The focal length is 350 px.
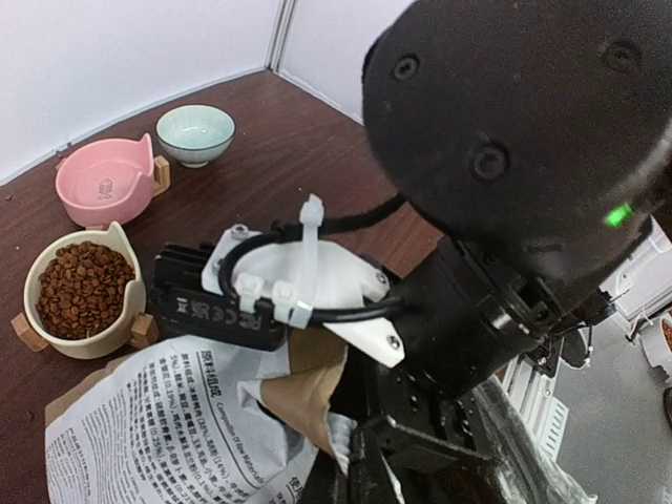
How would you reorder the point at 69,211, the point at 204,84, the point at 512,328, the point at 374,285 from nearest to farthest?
the point at 512,328 < the point at 374,285 < the point at 69,211 < the point at 204,84

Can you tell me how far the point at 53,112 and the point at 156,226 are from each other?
0.28m

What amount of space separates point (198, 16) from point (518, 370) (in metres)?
0.78

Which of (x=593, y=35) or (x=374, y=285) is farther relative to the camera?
(x=374, y=285)

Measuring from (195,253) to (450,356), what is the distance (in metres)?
0.10

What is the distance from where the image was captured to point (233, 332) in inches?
4.63

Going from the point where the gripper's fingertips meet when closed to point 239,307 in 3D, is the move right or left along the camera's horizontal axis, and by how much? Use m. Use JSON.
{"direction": "left", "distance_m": 0.033}

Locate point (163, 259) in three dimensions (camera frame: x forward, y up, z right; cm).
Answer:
(11.4, 0.1, -6.4)

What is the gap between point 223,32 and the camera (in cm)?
56.3

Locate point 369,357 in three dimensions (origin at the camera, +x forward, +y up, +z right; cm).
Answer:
(12.3, -3.4, 0.9)

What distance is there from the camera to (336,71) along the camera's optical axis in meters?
0.69

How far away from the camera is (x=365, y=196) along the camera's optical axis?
53.9cm

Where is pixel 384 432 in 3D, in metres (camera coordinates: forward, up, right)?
(0.100, -0.053, 0.012)

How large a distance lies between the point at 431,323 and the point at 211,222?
366 mm

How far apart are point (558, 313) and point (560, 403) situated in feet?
1.42

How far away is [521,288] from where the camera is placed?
0.362 feet

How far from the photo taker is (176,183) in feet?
1.44

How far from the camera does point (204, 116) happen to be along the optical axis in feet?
1.52

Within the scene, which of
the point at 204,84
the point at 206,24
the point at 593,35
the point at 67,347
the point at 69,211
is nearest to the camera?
the point at 593,35

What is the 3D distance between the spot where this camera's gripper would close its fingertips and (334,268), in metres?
0.06

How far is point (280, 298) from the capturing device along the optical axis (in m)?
0.10

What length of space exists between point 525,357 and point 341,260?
0.43 meters

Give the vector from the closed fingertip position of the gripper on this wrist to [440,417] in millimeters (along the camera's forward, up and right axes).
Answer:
(26, -4, 34)

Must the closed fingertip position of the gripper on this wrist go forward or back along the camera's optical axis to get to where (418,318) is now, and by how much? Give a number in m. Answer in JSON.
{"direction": "forward", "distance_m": 0.033}

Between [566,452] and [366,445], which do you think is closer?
[366,445]

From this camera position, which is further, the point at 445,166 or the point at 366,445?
the point at 366,445

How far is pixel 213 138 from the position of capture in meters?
0.47
